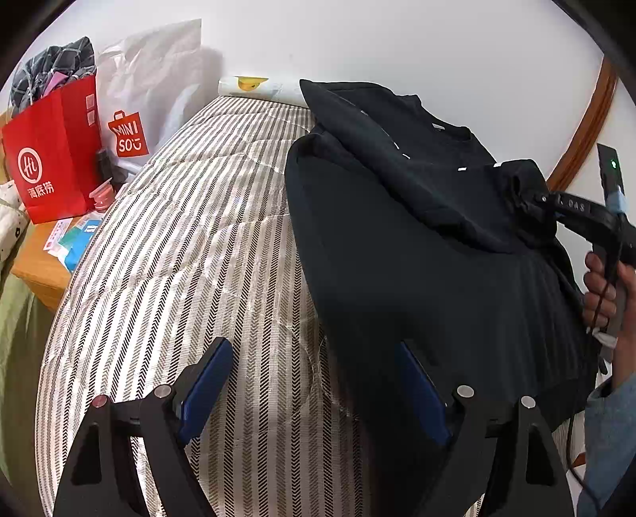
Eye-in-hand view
[request] Range to the spot at [364, 425]? No need to be exact.
[reply] about 0.11 m
[request] Next, the distance between the spot at [470, 354] and the spot at [412, 305]. No need to be exact.
[reply] about 0.06 m
[request] Nearer to camera: the spot at [470, 354], or the spot at [340, 446]?
[reply] the spot at [340, 446]
[request] Find how much deeper the spot at [214, 172] is than the spot at [412, 305] in this image. No need to be exact.
[reply] about 0.04 m
[request] the depth at the spot at [477, 115]? No need to be exact.
[reply] about 0.39 m
